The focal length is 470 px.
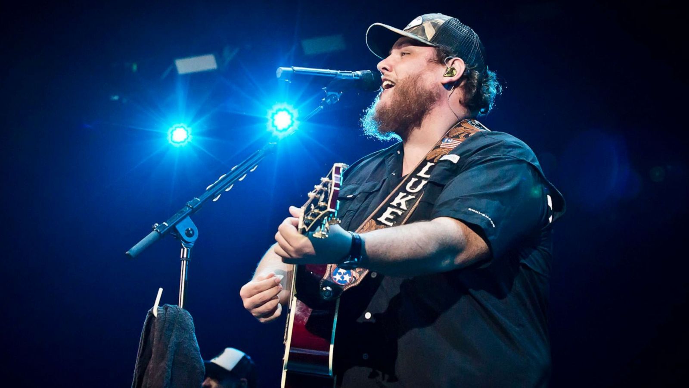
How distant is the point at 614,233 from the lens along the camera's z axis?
409cm

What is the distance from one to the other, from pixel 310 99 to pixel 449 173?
215 cm

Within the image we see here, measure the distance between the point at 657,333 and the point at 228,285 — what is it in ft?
14.2

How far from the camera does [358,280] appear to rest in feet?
6.79

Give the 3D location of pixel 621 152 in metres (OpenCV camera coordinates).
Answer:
(2.48, -0.37, 4.18)

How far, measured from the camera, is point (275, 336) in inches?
219

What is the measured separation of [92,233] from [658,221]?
5.65m

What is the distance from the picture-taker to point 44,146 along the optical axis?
5074mm

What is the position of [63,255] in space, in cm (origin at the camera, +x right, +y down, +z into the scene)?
(-309, 68, 513)

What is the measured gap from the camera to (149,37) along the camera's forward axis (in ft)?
17.4

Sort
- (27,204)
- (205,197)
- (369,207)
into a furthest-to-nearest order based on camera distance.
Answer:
(27,204) → (205,197) → (369,207)

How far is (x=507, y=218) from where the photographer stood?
172cm

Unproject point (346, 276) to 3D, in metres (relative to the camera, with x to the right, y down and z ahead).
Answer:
(0.01, 0.37, 2.07)

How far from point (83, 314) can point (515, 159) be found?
506cm

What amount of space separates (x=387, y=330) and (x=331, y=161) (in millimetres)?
3570

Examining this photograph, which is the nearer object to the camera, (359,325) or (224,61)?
(359,325)

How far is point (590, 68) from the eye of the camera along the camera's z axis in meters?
4.33

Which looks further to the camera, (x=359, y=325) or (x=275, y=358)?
(x=275, y=358)

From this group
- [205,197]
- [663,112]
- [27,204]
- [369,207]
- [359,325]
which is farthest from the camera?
[27,204]

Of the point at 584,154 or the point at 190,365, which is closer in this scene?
the point at 190,365

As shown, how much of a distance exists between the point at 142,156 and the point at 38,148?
1046 millimetres

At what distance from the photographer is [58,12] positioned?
494 centimetres

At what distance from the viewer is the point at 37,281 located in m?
5.05
